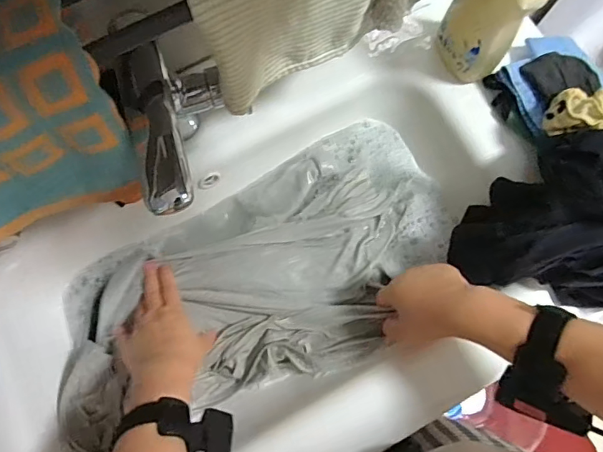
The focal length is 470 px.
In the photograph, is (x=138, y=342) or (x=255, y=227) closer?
(x=138, y=342)

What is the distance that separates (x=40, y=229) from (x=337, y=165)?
375 millimetres

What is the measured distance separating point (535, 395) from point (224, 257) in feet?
1.159

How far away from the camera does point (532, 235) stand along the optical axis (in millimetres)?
502

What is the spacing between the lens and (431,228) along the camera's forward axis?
1.949ft

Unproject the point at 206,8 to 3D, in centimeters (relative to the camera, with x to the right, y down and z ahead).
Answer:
(-6.5, -14.9, 30.7)

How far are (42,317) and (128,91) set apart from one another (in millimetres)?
336

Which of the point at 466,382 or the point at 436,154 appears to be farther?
the point at 436,154

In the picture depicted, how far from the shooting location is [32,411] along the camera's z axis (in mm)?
519

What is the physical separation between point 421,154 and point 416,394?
0.286 metres

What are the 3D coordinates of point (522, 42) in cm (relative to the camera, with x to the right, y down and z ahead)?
(26.5, -22.2, 56.7)

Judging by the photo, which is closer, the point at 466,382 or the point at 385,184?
the point at 466,382

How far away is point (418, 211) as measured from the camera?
1.965ft

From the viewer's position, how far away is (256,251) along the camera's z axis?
59.5 centimetres

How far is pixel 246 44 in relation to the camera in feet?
1.155

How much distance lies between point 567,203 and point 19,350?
0.599m

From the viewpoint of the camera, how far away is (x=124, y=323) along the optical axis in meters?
0.546

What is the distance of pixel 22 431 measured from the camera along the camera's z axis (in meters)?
0.509

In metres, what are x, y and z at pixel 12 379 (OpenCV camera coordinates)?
(-0.315, 0.166, 0.514)

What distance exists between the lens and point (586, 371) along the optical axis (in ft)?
1.179

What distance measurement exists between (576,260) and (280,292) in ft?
1.028
